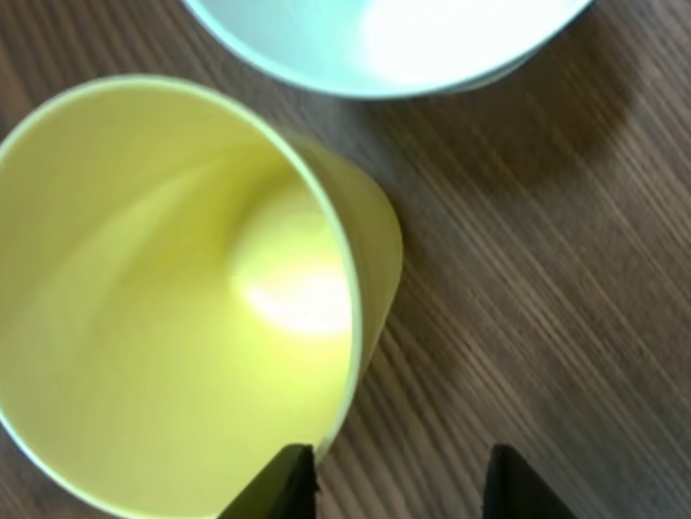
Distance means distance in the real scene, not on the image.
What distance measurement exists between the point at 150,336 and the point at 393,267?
62mm

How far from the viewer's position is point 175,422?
14.1 cm

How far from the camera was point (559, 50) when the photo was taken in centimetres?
15.8

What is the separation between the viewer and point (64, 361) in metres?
0.134

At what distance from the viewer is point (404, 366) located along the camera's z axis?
18.4 cm

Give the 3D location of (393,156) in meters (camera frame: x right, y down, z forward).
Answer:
(0.014, -0.029, 0.176)

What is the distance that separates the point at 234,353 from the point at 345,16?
0.314ft

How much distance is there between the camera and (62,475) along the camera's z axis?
4.68 inches

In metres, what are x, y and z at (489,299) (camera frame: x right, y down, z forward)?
(0.041, 0.011, 0.174)

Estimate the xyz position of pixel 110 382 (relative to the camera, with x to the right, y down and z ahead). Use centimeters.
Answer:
(-5.1, 2.7, 14.1)

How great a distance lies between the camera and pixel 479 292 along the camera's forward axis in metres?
0.174

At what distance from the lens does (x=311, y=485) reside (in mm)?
93

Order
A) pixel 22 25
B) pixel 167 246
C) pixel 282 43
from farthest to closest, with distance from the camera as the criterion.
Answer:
pixel 22 25 > pixel 167 246 > pixel 282 43

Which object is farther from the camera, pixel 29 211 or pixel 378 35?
pixel 378 35

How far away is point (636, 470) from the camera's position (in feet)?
0.553

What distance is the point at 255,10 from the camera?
0.372 feet

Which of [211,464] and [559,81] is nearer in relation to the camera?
[211,464]

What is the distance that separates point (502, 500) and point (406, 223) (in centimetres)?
10.9

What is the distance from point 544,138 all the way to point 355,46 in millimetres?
57

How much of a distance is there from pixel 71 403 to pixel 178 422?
0.022m

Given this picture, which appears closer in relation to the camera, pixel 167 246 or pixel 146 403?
pixel 146 403

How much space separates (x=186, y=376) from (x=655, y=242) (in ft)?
0.411

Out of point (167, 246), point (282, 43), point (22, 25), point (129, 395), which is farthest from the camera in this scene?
point (22, 25)
